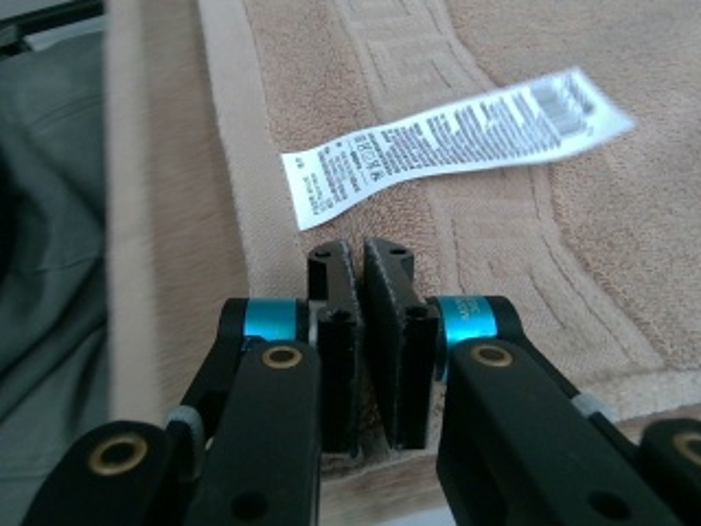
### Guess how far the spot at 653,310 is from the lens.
14.2 centimeters.

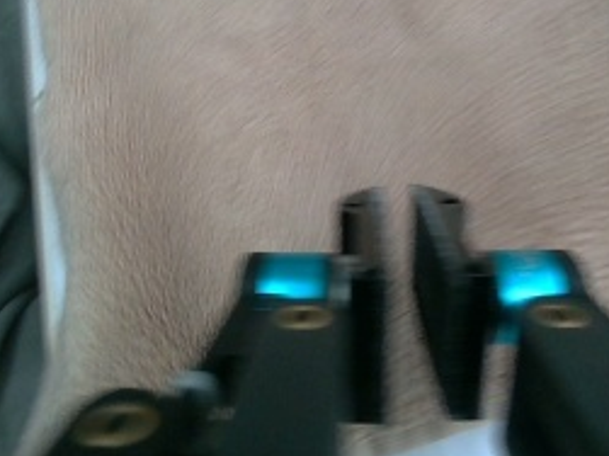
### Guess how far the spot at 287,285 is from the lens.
8.0 centimeters.

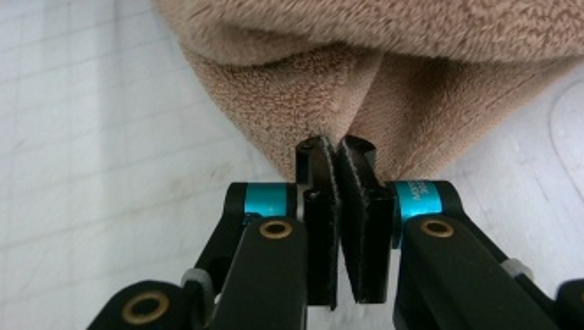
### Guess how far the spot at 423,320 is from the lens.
6.8 centimeters.

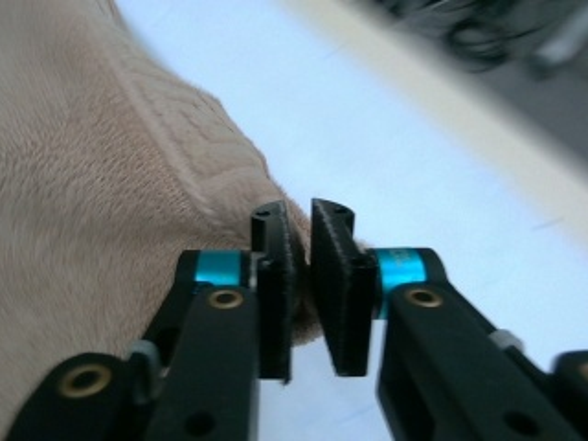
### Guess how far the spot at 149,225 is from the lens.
15.6 centimeters.

